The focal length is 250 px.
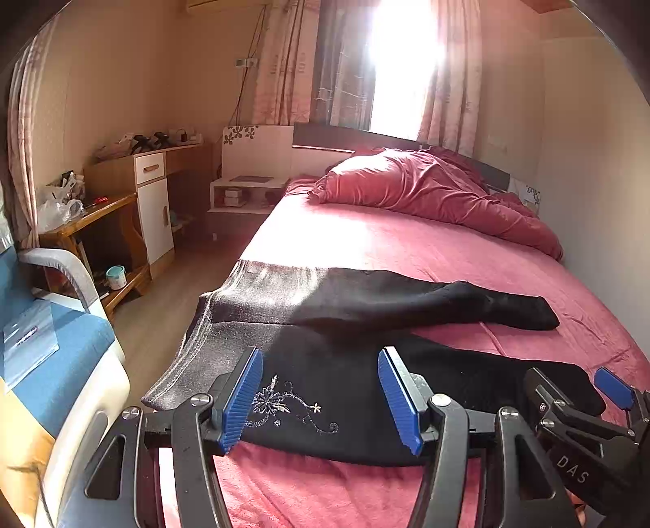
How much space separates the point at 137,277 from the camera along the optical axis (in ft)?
3.631

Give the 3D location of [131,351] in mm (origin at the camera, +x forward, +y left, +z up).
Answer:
(836, 824, -287)

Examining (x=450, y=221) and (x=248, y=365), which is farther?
(x=450, y=221)

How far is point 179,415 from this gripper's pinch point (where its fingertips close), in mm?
81

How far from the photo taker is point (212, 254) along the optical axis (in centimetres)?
164.2

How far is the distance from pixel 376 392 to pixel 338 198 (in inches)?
38.17

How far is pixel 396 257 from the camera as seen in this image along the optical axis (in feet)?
2.253

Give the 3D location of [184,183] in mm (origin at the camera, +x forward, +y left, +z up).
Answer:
(1837, 1196, 893)

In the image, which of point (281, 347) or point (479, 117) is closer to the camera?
point (281, 347)

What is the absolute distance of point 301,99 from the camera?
4.986ft

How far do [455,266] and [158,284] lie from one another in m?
1.489

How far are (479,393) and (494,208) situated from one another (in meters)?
1.232

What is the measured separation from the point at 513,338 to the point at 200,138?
7.685 feet

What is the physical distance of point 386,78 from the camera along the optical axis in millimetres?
1436

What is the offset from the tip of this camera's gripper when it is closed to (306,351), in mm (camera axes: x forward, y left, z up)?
(252, 21, -69)

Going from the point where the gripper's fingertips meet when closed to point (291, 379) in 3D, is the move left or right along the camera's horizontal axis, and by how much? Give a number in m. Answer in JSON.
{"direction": "left", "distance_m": 0.042}

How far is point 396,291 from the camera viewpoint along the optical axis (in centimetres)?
52.0

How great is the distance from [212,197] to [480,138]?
7.786 feet

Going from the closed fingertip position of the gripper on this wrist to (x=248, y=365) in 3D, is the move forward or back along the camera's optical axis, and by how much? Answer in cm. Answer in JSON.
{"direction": "back", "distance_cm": 3.0}

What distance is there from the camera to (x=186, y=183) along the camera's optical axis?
1843 millimetres

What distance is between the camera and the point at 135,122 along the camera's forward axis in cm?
125.1

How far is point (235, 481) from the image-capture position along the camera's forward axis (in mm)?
202

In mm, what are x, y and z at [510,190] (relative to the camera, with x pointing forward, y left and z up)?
(1741, -1796, 897)

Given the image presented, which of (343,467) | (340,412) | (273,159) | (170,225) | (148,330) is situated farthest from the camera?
(273,159)

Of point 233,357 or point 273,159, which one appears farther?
point 273,159

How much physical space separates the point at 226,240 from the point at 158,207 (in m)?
0.616

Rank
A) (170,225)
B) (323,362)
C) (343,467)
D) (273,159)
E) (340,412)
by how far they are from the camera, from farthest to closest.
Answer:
(273,159)
(170,225)
(323,362)
(340,412)
(343,467)
